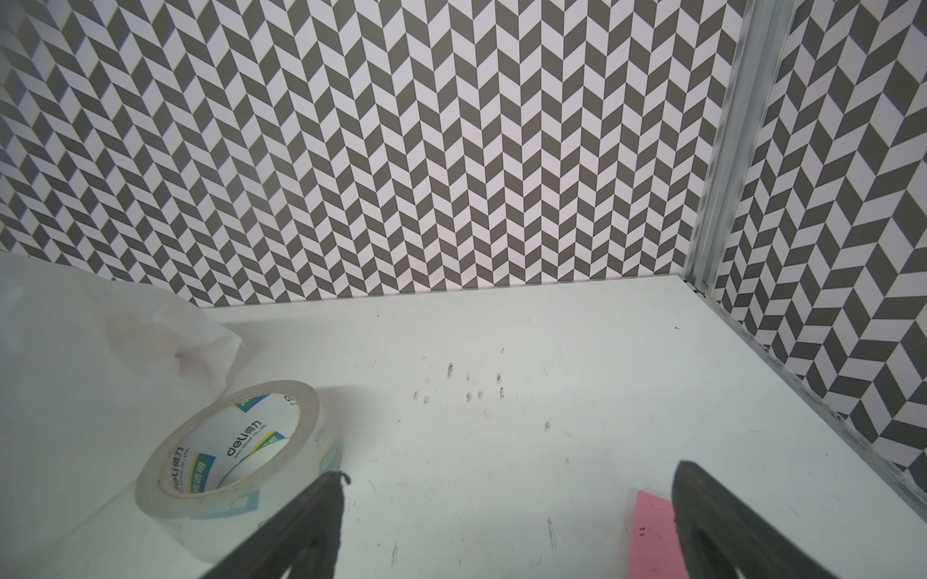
Would a move to the left bring the gripper in line with the tape roll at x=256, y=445?
[1] No [2] Yes
Answer: 2
Tell me whether the pink block is left or right of the end effector.
[1] right [2] left
Answer: 1
how far ahead of the gripper tips is the tape roll along its axis
[1] 16.6 centimeters [2] 11.6 centimeters
Answer: 2
